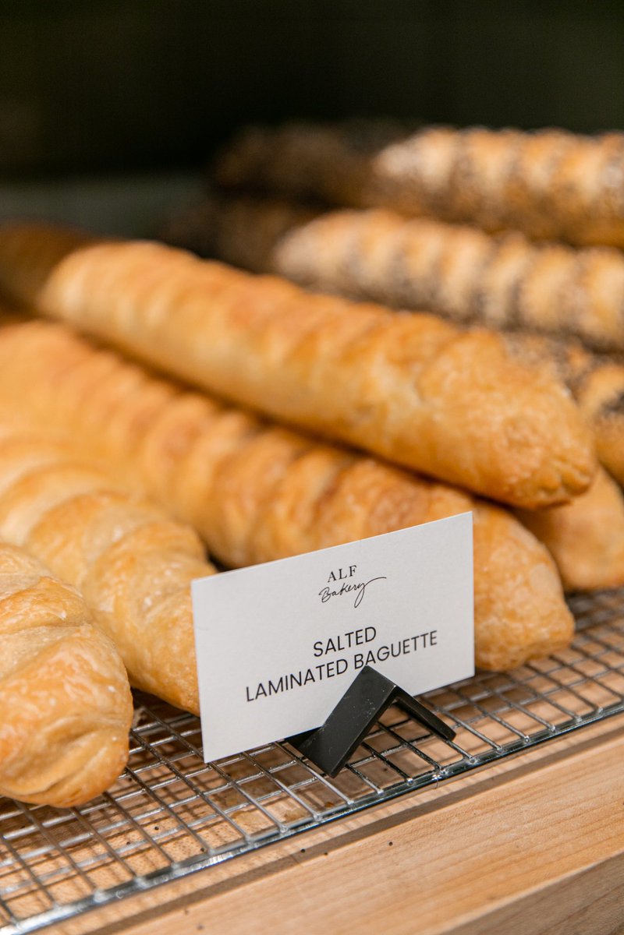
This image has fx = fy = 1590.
The white place card lies at roughly 48.5 centimetres from the camera.
The 3D distance between the metal card stand at x=360, y=720 and the white place card at x=329, y=631 comes to 2.8 centimetres.
Measured from the camera, the metal card stand is 48.0 centimetres away.
From one end to the other, the white place card is roughly 8.9 centimetres.
